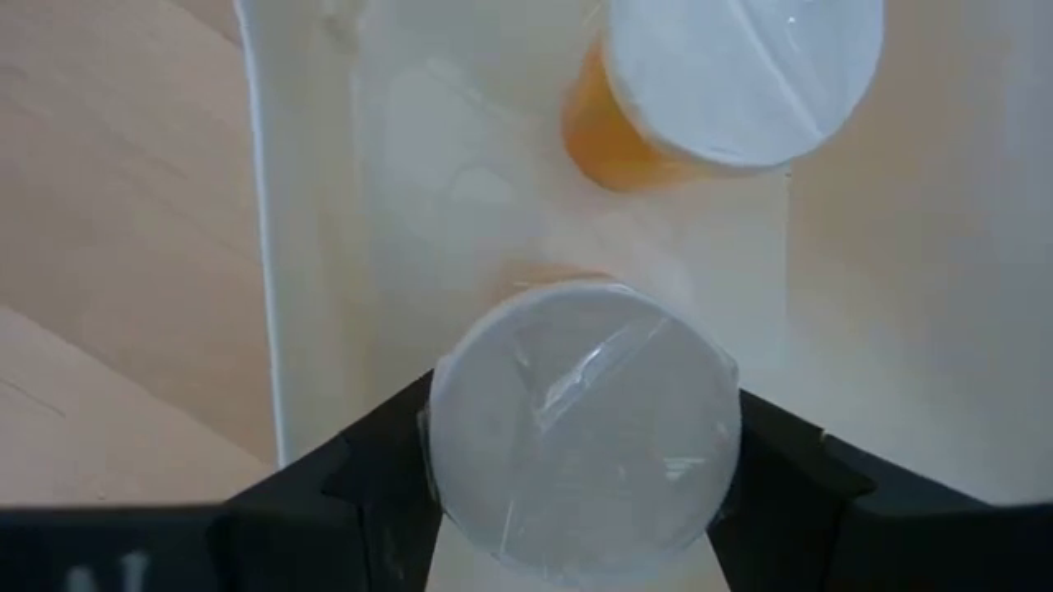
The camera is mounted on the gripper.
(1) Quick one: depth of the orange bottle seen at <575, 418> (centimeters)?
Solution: 7.5 cm.
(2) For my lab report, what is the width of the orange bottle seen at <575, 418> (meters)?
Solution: 0.045 m.
